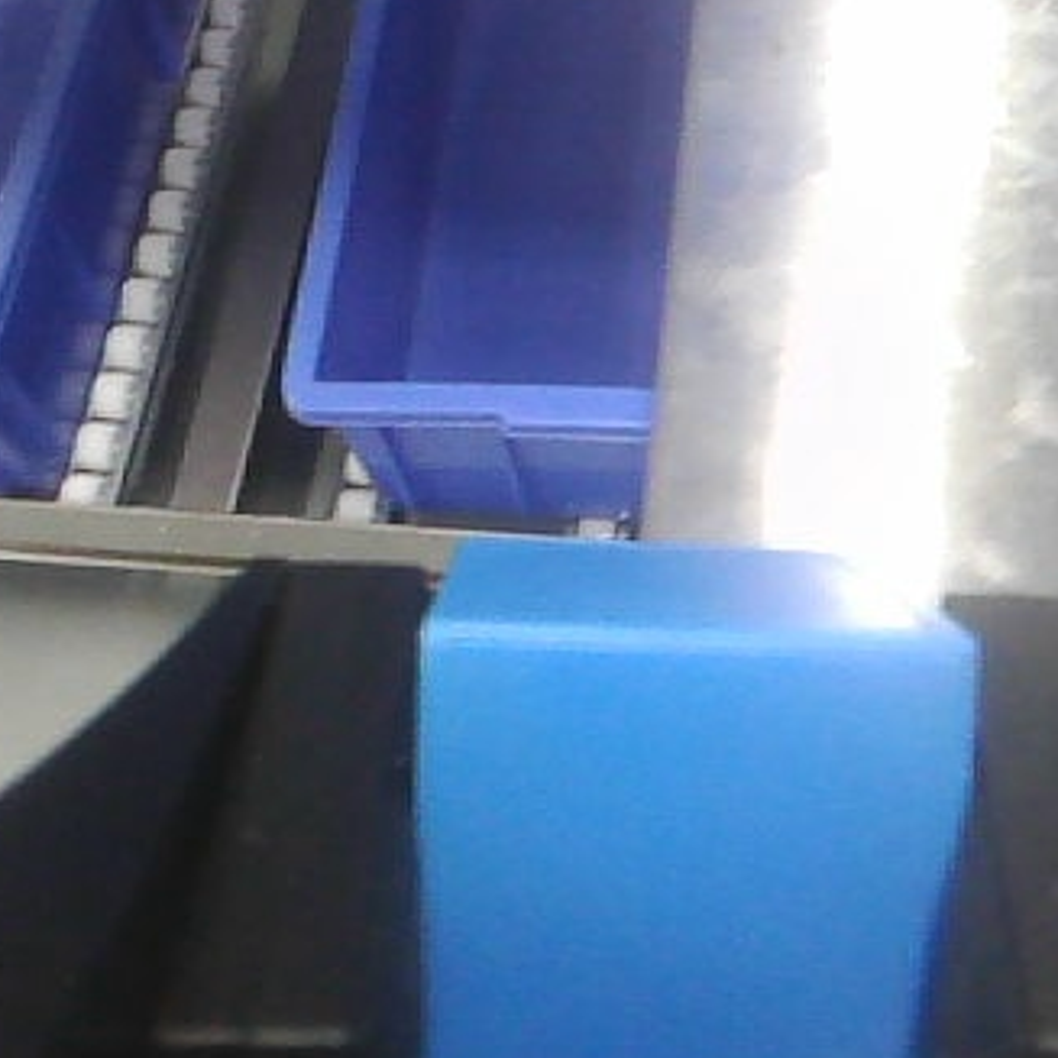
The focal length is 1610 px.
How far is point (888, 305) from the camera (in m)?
0.325
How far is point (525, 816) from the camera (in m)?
0.094
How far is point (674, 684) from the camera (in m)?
0.093
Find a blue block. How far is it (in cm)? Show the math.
Position in the image: (694, 755)
Opposite edges: (423, 859), (950, 867)
Apparent size = √((950 - 423)² + (867 - 859)²) = 527 px
True size ≈ 3.1 cm
Distance = focal length · true size / apparent size = 1610 · 3.1 / 527 = 9.5 cm
